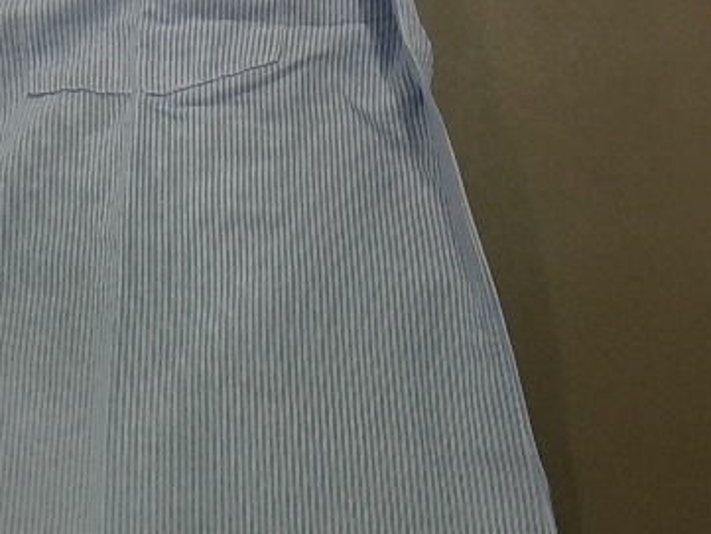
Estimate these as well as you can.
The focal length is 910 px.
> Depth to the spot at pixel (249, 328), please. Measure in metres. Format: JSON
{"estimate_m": 0.347}
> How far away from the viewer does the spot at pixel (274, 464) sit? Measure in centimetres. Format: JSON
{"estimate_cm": 32.9}
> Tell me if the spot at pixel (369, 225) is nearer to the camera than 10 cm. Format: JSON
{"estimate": false}
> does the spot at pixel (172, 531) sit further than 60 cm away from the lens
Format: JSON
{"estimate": false}
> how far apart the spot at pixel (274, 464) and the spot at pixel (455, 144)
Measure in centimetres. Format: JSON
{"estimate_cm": 14.7}
